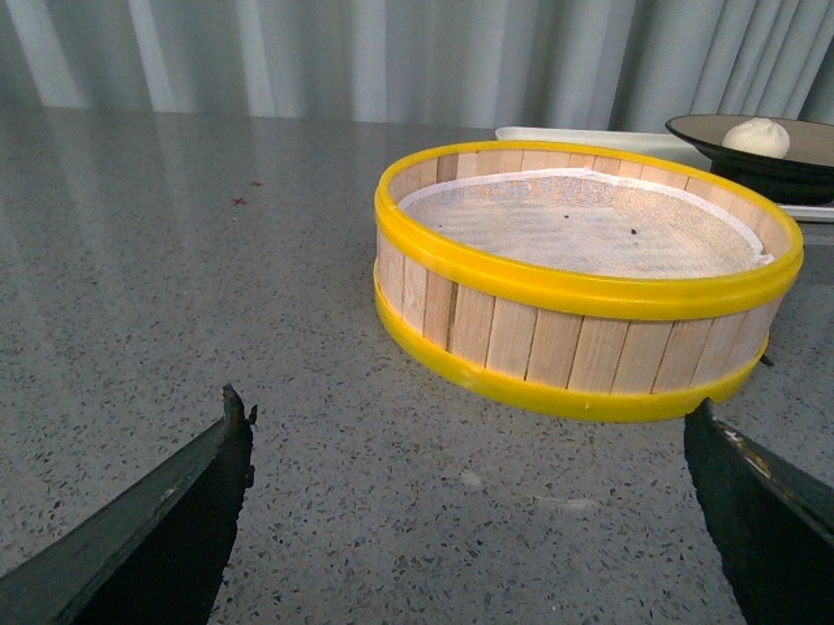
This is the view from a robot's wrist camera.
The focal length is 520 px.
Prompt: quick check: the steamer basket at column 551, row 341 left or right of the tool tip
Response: Right

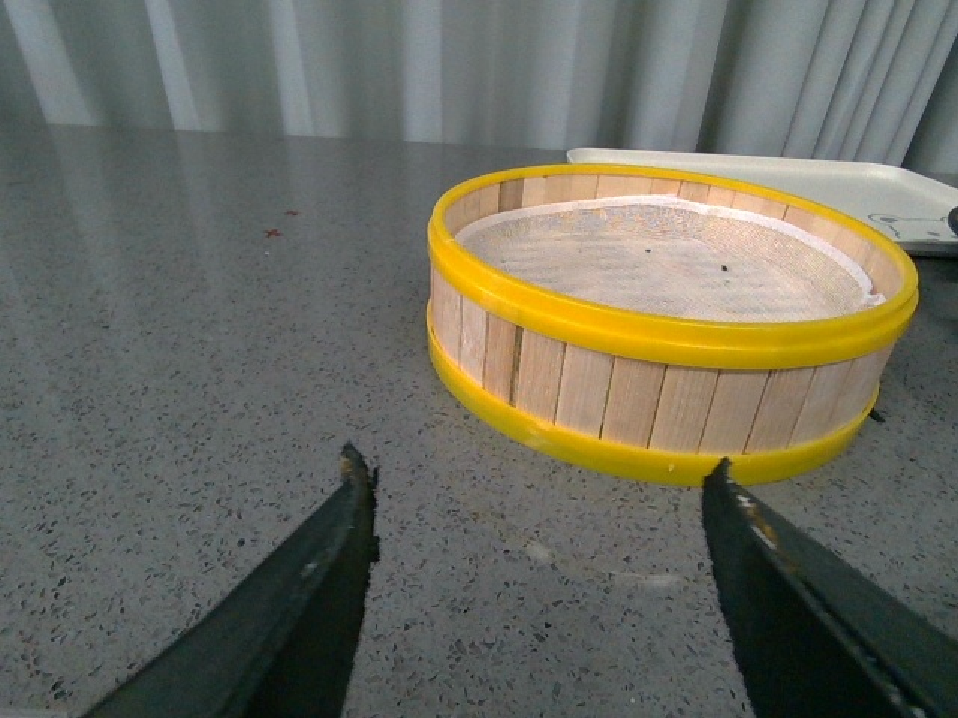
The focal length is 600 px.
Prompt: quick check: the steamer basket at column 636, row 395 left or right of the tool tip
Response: Right

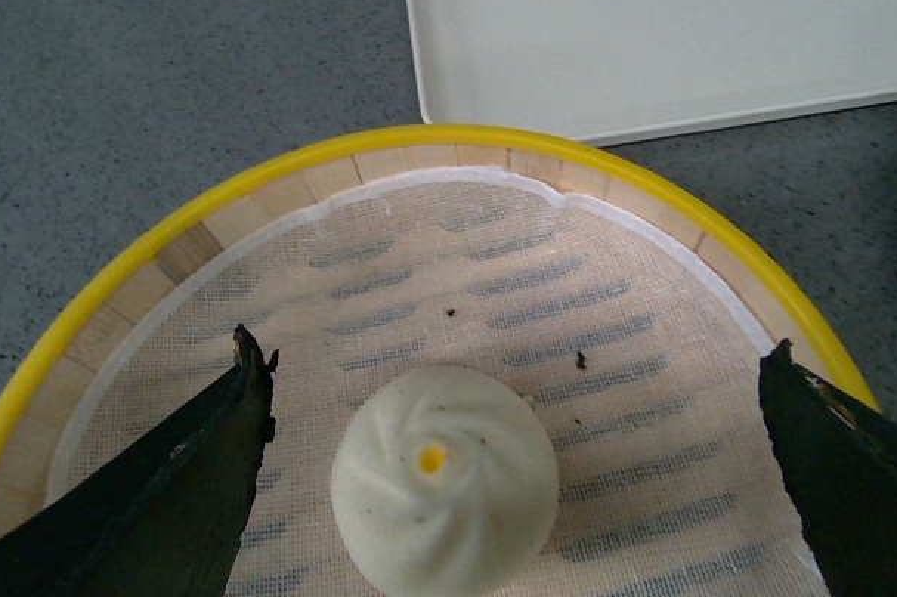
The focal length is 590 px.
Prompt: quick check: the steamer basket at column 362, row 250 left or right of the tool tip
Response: Left

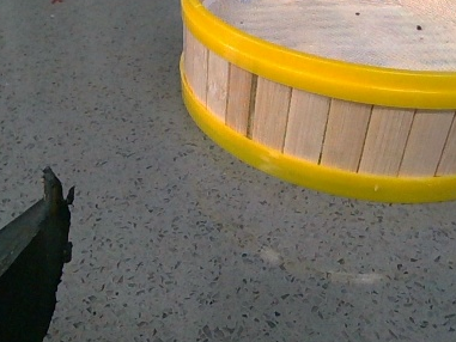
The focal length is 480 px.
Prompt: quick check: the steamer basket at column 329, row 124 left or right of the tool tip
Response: Right

